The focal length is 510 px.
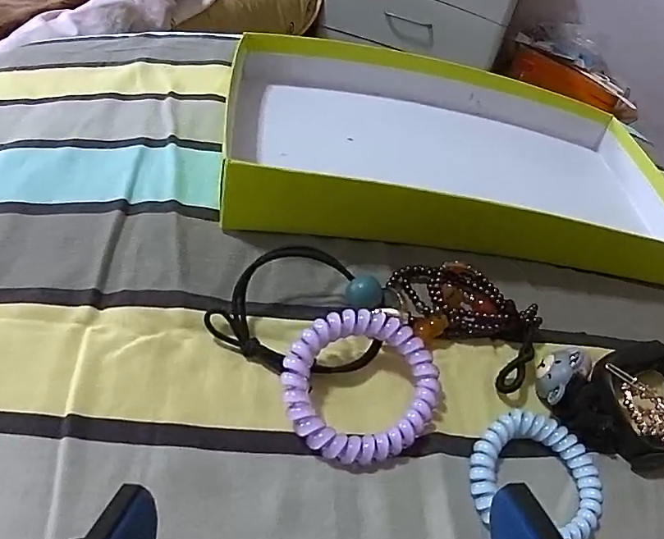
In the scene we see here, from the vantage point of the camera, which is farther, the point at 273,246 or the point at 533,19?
the point at 533,19

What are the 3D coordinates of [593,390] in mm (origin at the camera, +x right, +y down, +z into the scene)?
(98, 42, 165)

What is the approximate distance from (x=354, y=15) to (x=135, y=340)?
1012 mm

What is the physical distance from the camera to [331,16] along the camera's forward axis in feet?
3.301

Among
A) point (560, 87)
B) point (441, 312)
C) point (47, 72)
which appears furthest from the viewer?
point (560, 87)

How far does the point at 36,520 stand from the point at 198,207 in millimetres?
142

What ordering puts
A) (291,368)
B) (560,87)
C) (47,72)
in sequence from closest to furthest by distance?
(291,368)
(47,72)
(560,87)

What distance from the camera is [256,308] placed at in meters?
0.182

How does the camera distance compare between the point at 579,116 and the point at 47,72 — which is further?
the point at 579,116

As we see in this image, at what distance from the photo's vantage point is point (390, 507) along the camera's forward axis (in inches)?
5.54

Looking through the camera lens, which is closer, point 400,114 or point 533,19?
point 400,114

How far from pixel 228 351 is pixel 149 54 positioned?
0.815ft

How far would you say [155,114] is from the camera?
259 mm

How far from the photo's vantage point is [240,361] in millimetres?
166

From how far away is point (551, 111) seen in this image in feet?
1.103

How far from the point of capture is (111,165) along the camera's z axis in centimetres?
22.3

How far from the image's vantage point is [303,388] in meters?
0.151

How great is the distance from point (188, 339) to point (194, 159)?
10.5cm

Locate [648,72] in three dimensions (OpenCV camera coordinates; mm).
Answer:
(889, -601, 1159)

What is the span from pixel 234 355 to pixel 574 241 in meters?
0.169

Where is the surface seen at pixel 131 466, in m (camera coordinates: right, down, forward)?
(-0.060, 0.057, 0.132)

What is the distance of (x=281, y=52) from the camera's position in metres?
0.292
